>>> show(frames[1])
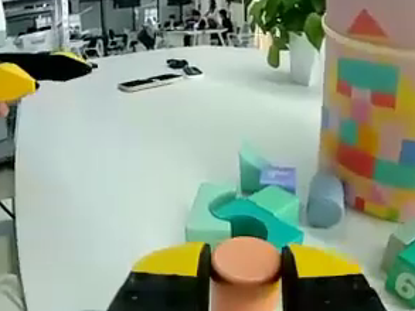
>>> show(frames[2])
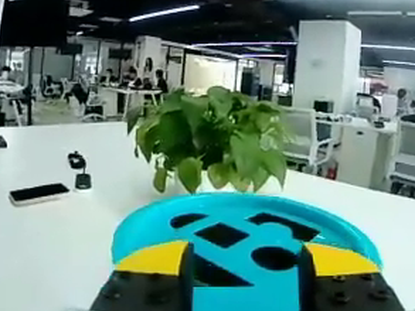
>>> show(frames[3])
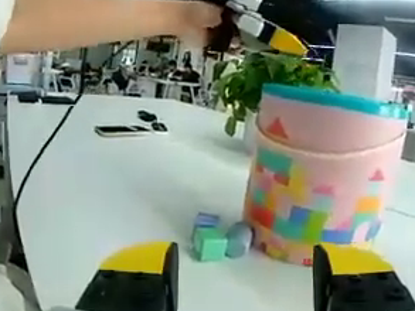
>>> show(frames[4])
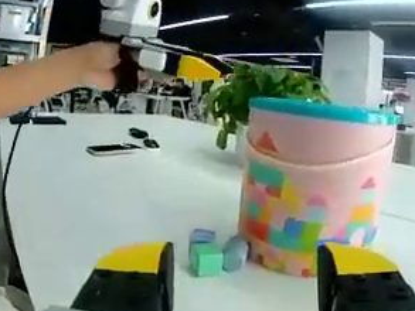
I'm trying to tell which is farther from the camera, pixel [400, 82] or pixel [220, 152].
Pixel [400, 82].
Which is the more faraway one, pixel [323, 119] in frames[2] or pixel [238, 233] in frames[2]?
Pixel [323, 119] in frames[2].
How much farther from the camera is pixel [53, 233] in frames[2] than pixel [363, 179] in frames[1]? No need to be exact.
31 centimetres.
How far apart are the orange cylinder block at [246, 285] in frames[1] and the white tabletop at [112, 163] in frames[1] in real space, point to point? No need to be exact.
28 centimetres.
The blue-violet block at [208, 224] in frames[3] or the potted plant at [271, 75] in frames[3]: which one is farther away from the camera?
The potted plant.
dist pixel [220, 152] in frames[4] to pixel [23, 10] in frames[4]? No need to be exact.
207 centimetres.
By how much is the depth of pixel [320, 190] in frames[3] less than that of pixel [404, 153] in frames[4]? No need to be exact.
233 centimetres.
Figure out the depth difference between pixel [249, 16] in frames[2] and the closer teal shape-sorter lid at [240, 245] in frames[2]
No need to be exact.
466 centimetres.
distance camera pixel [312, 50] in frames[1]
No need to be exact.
60 centimetres.
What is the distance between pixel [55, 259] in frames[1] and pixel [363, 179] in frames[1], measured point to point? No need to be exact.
25 centimetres.
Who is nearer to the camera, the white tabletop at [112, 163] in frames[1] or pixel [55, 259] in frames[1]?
Pixel [55, 259] in frames[1].
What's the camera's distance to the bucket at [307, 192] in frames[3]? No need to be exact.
31 centimetres.
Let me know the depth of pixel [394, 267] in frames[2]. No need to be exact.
46 centimetres.
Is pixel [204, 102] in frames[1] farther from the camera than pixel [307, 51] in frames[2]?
No.
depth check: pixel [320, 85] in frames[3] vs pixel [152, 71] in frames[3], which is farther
Pixel [152, 71] in frames[3].
